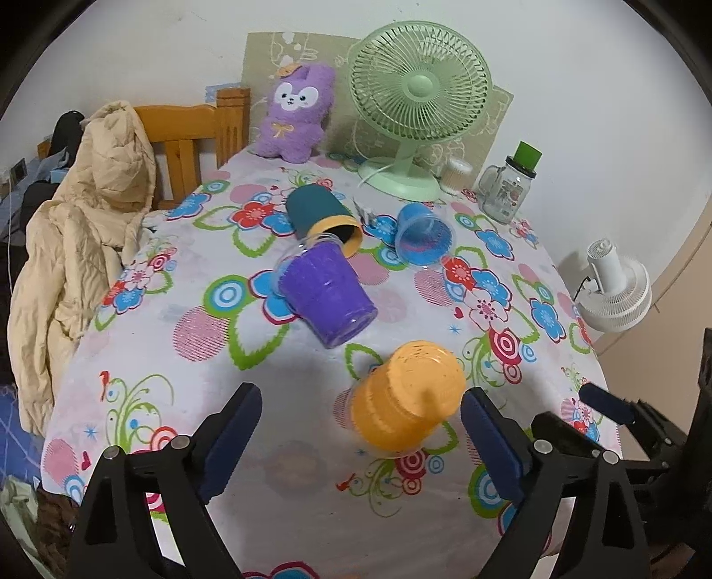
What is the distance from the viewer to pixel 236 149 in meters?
0.50

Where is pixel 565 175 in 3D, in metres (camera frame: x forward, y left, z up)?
(0.520, -0.564, 0.369)

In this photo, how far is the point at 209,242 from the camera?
30.0cm

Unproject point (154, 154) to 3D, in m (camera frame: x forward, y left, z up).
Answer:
(0.493, 0.555, 0.424)

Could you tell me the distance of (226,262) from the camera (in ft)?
0.94

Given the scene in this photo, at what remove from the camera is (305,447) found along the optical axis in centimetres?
18.9

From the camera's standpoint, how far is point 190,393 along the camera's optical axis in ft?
0.62

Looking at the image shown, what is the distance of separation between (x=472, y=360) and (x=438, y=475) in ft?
0.43

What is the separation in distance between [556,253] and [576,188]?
0.24 metres

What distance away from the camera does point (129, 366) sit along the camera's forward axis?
18.3 centimetres

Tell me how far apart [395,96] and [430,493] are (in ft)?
1.55

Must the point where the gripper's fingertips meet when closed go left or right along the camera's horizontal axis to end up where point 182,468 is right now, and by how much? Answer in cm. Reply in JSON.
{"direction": "left", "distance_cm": 5.1}

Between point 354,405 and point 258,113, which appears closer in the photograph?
point 354,405

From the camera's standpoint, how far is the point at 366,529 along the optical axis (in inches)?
6.13

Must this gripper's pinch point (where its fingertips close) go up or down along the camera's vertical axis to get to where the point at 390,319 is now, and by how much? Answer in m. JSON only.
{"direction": "up", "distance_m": 0.026}

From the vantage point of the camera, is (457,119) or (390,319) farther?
(457,119)

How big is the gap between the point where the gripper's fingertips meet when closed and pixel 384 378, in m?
0.03

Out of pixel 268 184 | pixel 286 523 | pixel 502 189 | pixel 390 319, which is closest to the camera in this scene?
pixel 286 523

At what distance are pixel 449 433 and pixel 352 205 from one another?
0.35 m

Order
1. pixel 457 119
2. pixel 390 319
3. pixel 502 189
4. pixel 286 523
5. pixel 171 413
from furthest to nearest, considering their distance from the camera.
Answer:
pixel 502 189
pixel 457 119
pixel 390 319
pixel 171 413
pixel 286 523

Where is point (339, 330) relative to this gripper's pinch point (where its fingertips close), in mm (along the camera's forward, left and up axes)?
(84, 15, 20)

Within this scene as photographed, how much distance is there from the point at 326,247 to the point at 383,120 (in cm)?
28.2

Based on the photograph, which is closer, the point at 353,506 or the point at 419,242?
the point at 353,506

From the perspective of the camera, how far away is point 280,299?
0.27 meters

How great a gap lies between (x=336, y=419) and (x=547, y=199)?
0.78 metres

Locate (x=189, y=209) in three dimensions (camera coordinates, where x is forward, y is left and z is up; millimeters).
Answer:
(334, 254, 153)

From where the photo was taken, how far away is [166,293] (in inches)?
9.50
